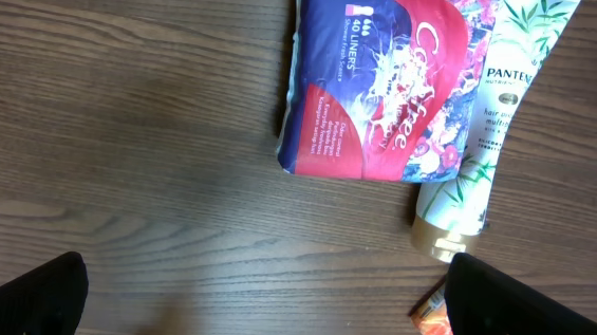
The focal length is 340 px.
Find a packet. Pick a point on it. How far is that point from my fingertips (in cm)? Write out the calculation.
Where the fingertips would meet: pixel (256, 272), depth ≈ 9.5 cm
Packet: pixel (393, 34), depth ≈ 20.8 cm
Forward = object depth - fingertip depth = 20.8 - 9.5 = 11.3 cm
Right of the fingertips ≈ 8.3 cm
Down from the fingertips ≈ -10.5 cm
Total distance = √(forward² + right² + down²) = √(11.3² + 8.3² + (-10.5)²) = 17.5 cm
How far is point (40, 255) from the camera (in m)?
0.302
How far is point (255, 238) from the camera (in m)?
0.306
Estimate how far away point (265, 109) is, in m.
0.277
